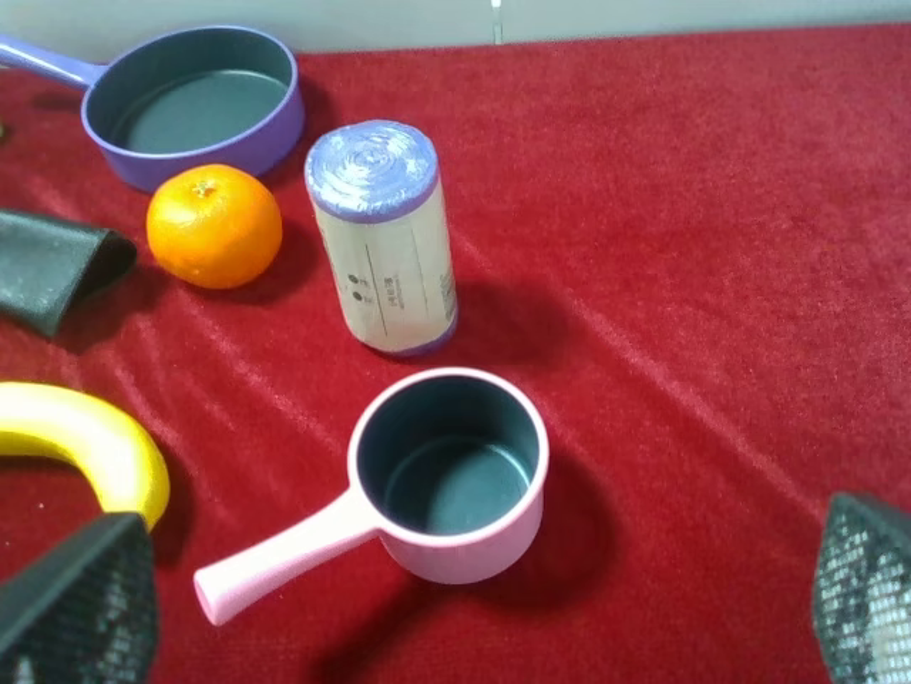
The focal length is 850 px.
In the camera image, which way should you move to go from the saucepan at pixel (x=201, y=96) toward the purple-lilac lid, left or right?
right
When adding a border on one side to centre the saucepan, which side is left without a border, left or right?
right
